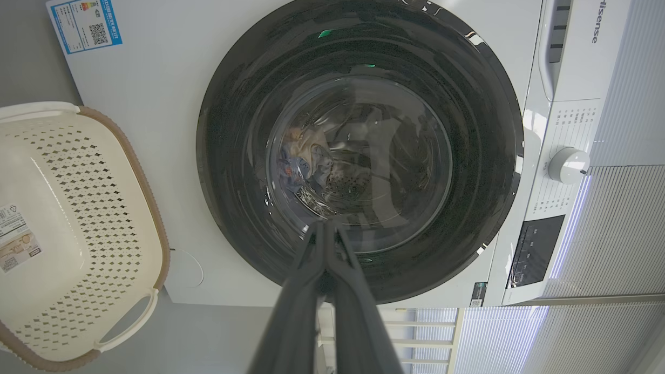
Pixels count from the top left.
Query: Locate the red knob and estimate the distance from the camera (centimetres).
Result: I don't see any red knob in this image.
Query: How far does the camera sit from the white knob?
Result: roughly 35.2 centimetres
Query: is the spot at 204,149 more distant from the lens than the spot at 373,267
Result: no
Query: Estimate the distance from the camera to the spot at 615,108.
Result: roughly 99.2 centimetres
